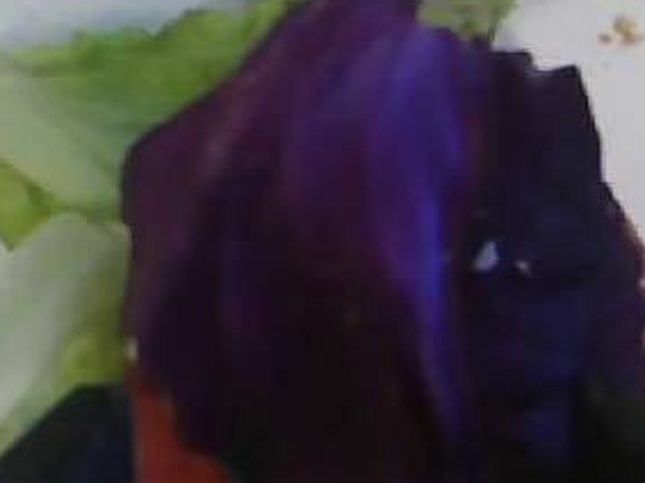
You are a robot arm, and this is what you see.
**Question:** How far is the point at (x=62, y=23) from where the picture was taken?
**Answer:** 16.6 cm

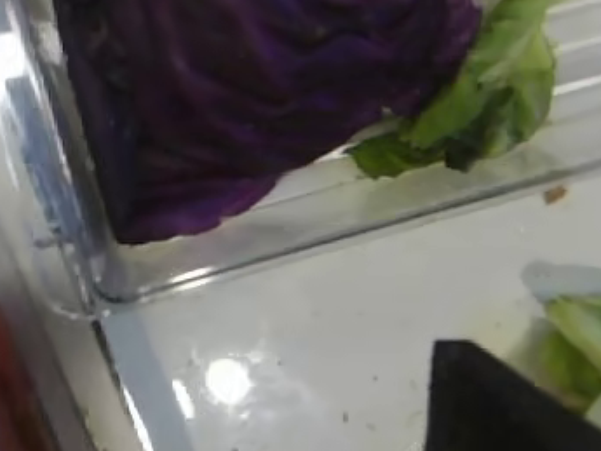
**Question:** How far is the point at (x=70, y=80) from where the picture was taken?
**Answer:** 22.2 cm

